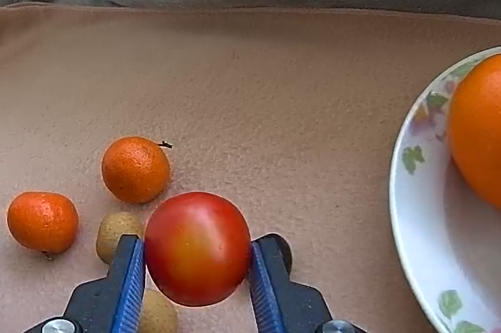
the floral plate at pixel (x=419, y=224) or the larger red-orange tomato at pixel (x=197, y=248) farther away = floral plate
